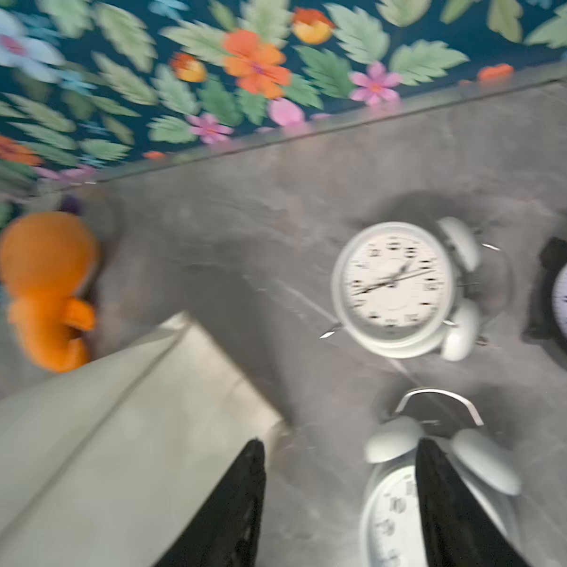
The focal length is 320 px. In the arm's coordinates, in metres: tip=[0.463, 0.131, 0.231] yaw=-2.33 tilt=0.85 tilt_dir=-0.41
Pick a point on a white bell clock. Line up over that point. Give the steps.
White bell clock: pixel (395, 287)
Going straight down, the gripper lands at: (419, 413)
Offset right in the image ≈ -0.005 m
Offset up in the image ≈ 0.096 m
Image right, in the arm's axes = (cos(yaw), sin(yaw)) = (cos(-2.33), sin(-2.33)) = (-0.688, -0.725)
Image up, in the arm's axes = (-sin(yaw), cos(yaw)) = (0.725, -0.688)
Move = offset right · image right + offset up · image up = -0.005 · (-0.688, -0.725) + 0.096 · (0.725, -0.688) = (0.073, -0.062) m
New position = tip + move = (0.463, 0.131) + (0.073, -0.062) = (0.536, 0.069) m
Distance to move = √(0.073² + (-0.062)²) = 0.096 m
Lined up already (within 0.02 m)? 0.096 ≥ 0.02, so no
